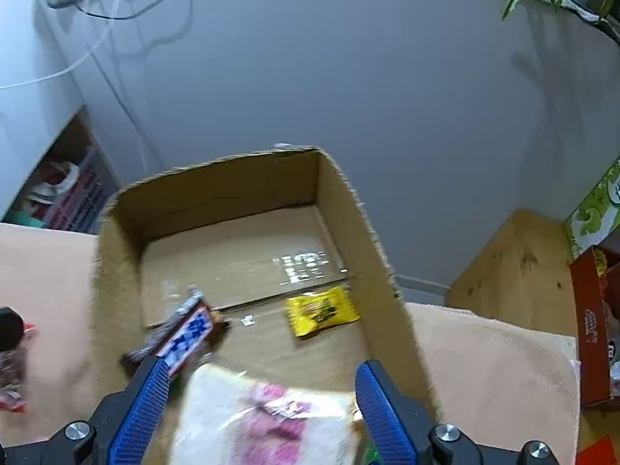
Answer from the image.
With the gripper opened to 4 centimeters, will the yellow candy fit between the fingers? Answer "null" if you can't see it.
yes
